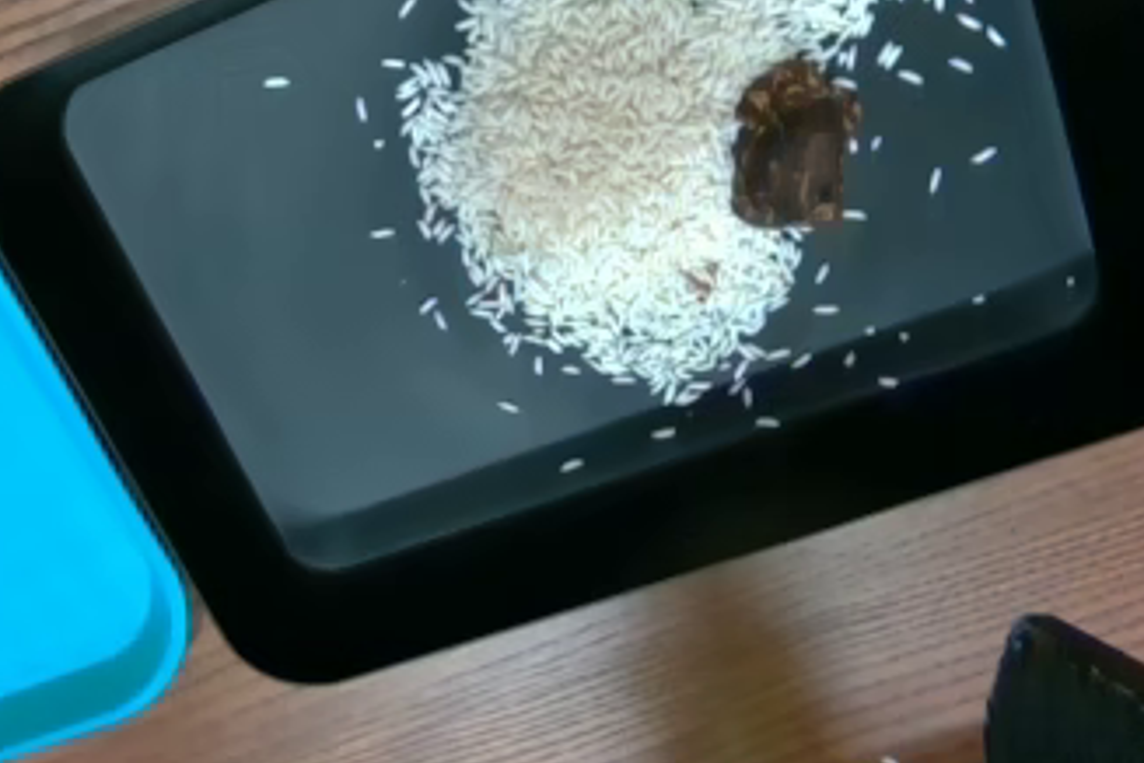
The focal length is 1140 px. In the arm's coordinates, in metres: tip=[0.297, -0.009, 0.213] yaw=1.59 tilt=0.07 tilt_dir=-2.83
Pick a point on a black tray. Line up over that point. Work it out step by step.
Black tray: pixel (208, 190)
Going straight down, the gripper lands at: (464, 99)
Error right in the image ≈ -0.071 m
Error up in the image ≈ -0.027 m
Image right, in the arm's axes = (cos(yaw), sin(yaw)) = (cos(1.59), sin(1.59)) = (-0.019, 1.000)
Image up, in the arm's axes = (-sin(yaw), cos(yaw)) = (-1.000, -0.019)
Move = error right · image right + error up · image up = -0.071 · (-0.019, 1.000) + (-0.027) · (-1.000, -0.019) = (0.028, -0.070) m
Target = tip + move = (0.297, -0.009) + (0.028, -0.070) = (0.325, -0.079) m
Length of the move = √(0.028² + (-0.070)²) = 0.075 m
Lined up before the move (within 0.02 m)? 0.075 ≥ 0.02, so no
